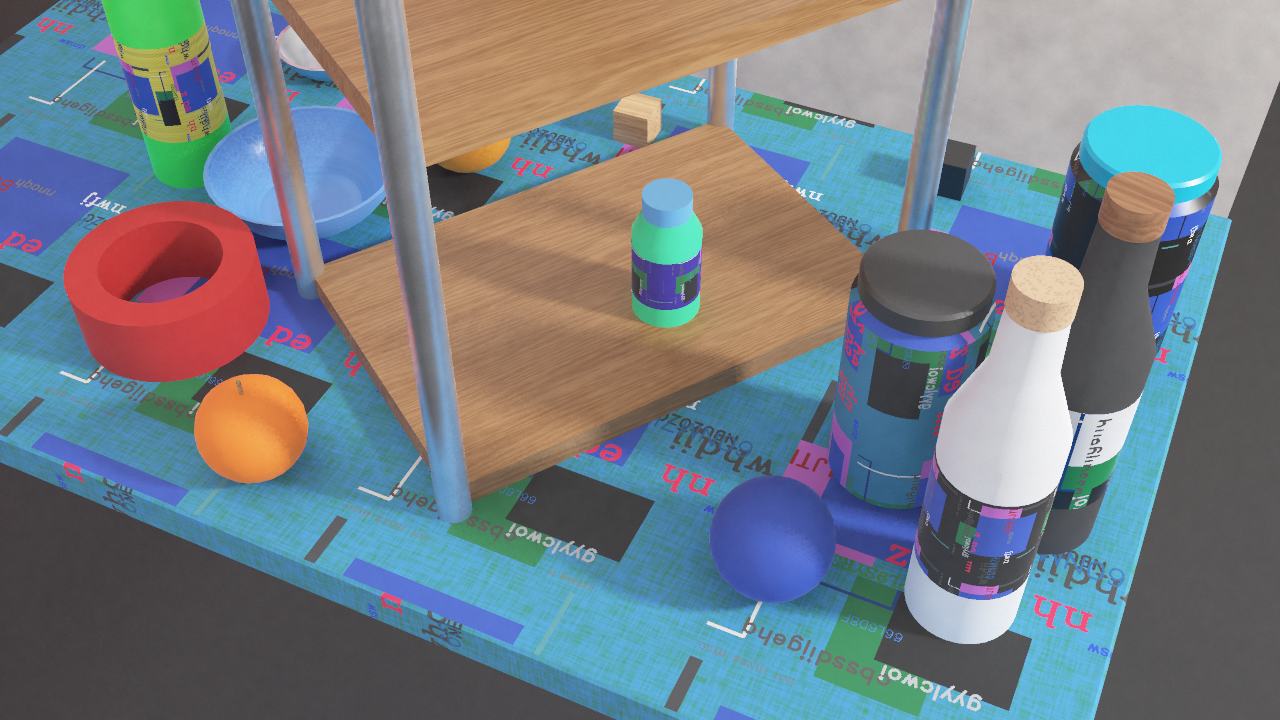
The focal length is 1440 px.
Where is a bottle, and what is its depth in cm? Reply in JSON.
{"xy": [666, 255], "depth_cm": 84.8}
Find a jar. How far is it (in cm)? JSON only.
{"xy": [906, 360], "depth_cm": 72.2}
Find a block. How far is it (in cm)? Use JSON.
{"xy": [637, 120], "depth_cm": 102.9}
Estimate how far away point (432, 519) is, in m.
0.81
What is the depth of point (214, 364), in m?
0.89
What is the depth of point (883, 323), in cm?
72.2
